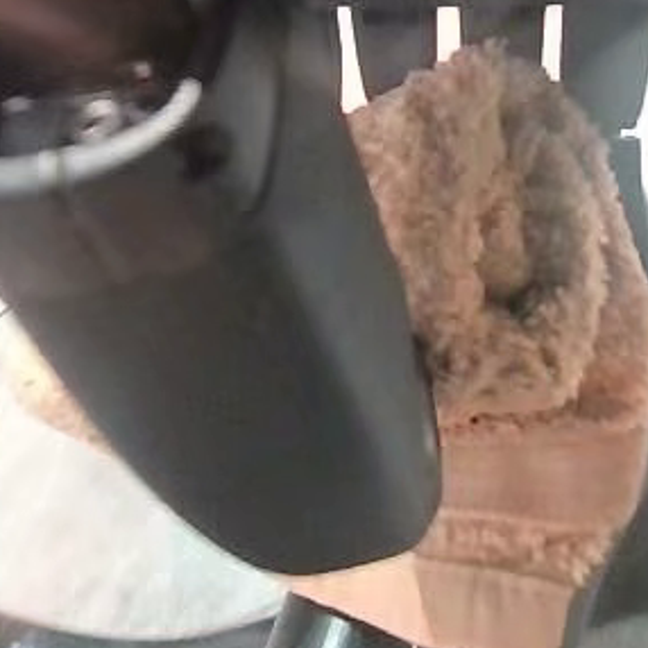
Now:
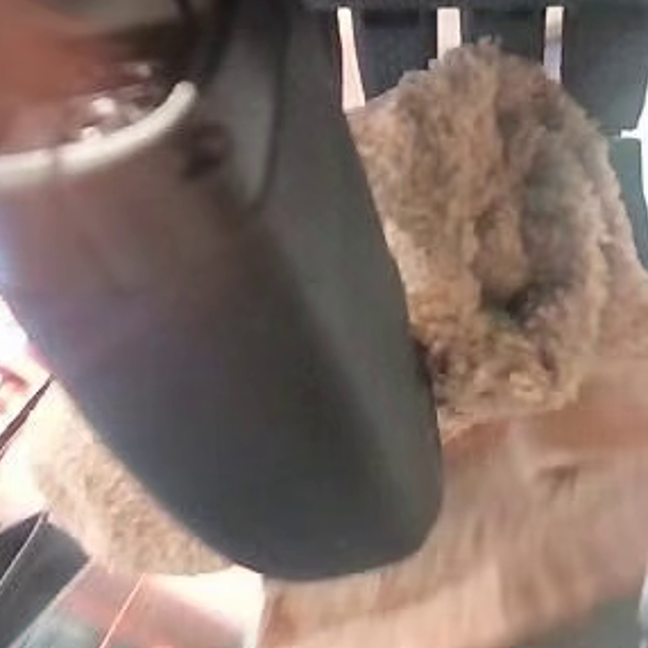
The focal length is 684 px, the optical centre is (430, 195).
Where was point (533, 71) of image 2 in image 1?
moved
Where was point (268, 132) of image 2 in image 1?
on the gripper
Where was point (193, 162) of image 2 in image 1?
on the gripper
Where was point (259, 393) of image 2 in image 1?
on the gripper
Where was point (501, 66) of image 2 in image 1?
moved
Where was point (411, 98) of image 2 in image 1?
moved
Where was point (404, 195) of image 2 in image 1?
moved
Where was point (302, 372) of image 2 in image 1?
on the gripper
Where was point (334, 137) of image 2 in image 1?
on the gripper
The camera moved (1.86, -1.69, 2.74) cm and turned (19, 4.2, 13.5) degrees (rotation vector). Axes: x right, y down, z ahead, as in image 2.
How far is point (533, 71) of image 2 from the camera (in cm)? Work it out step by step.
Same point in image 1: it moved, so can't triangulate
Estimated depth ≈ 11.0 cm
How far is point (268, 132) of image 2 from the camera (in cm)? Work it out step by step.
Same point in image 1: it moves with the camera, so can't triangulate
Estimated depth ≈ 6.1 cm
